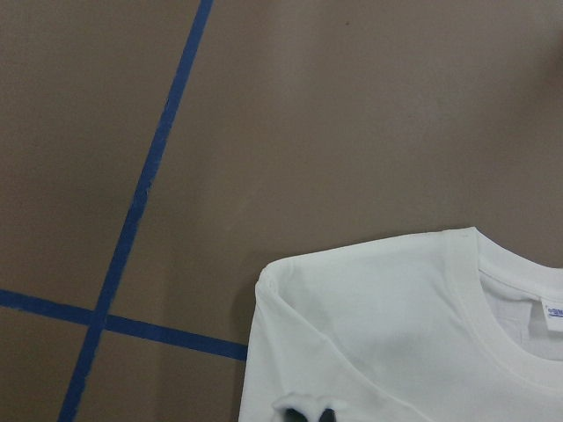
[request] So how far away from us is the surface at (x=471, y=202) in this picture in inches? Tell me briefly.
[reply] Close to 13.2 in.
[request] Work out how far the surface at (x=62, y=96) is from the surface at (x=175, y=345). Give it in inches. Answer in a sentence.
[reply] My estimate is 7.8 in.
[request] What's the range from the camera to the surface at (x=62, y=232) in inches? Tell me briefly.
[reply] 10.9 in, roughly.
